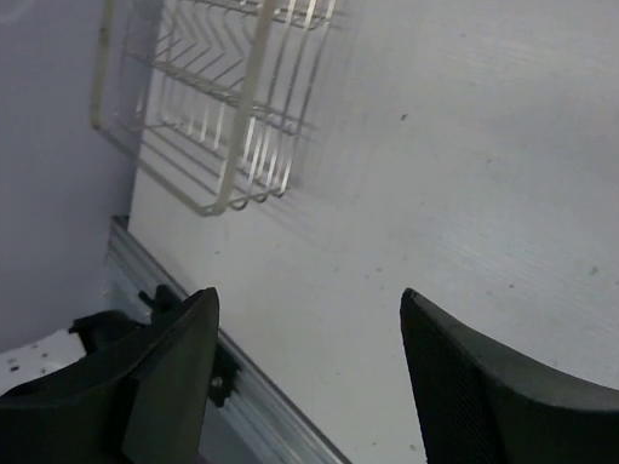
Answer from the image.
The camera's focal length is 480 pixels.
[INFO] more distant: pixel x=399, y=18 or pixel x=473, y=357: pixel x=399, y=18
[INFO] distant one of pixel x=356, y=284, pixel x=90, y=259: pixel x=90, y=259
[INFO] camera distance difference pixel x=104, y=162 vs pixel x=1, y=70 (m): 0.149
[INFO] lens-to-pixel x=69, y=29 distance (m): 0.644
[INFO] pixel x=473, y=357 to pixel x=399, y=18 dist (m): 0.364
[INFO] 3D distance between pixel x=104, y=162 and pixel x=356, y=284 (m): 0.518
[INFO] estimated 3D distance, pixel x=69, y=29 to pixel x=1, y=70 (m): 0.104
